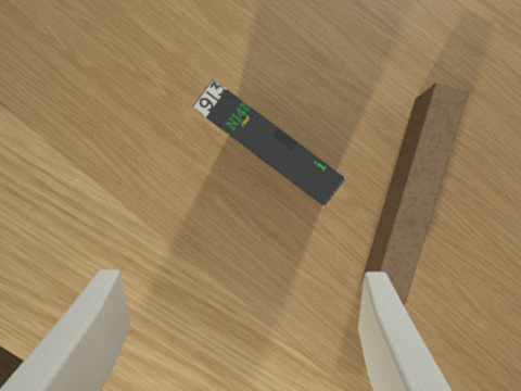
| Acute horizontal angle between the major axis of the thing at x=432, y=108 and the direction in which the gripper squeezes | 74° |
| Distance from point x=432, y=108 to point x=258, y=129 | 0.130 meters |
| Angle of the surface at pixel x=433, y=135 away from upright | 90° |
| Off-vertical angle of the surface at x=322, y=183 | 90° |
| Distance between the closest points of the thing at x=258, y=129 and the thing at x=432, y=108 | 0.045 meters |
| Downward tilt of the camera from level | 84° |
